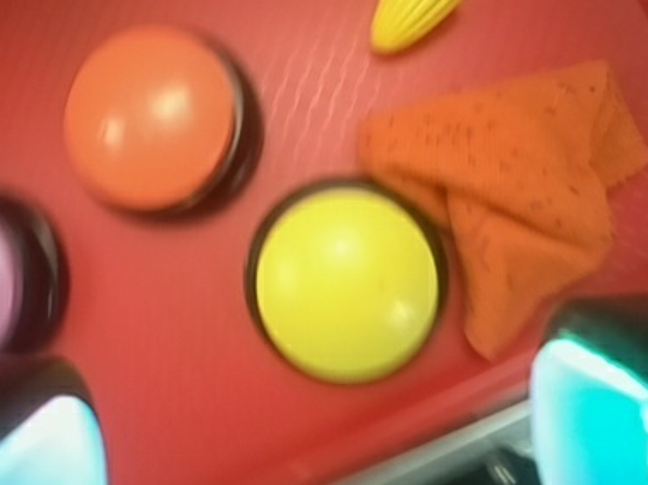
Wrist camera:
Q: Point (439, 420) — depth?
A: 24.3 cm.
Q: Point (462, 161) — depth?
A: 21.4 cm.
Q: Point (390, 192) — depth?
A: 23.0 cm.
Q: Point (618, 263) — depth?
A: 24.9 cm.
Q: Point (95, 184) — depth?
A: 22.9 cm.
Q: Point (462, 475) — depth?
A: 23.1 cm.
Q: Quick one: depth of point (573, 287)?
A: 24.9 cm.
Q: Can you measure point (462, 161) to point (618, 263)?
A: 9.4 cm.
